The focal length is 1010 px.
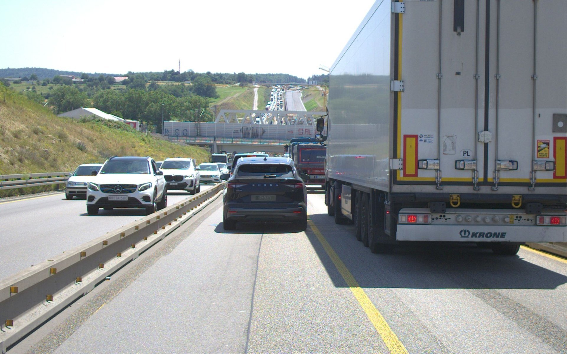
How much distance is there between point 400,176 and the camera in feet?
43.6

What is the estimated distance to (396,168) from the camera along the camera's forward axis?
44.1 feet

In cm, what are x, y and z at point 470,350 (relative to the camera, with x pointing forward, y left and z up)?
(827, -155, -144)

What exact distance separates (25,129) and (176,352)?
2623 inches

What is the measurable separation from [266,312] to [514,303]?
9.27ft

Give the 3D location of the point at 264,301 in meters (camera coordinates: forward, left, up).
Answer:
(10.84, 0.18, -1.37)

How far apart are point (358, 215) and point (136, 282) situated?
8.90 meters

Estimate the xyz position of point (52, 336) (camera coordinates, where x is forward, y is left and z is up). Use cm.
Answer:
(862, 195, -138)

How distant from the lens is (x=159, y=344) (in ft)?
27.5

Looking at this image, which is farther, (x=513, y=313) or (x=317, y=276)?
(x=317, y=276)

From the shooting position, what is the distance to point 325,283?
12497 millimetres

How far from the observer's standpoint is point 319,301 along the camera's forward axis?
1104cm

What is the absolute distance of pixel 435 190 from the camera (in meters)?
13.1

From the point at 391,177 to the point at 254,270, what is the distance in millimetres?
2335

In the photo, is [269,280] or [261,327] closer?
[261,327]

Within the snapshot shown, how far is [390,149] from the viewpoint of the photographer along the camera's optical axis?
14464mm

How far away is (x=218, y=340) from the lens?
334 inches

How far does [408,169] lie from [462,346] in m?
4.94

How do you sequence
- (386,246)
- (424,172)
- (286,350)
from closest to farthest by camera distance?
(286,350), (424,172), (386,246)

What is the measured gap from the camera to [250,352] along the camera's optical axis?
26.2 ft

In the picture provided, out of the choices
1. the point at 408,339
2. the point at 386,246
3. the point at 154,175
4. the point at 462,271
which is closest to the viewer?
the point at 408,339

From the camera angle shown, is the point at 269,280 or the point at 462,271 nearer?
the point at 269,280

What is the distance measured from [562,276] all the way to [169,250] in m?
6.49
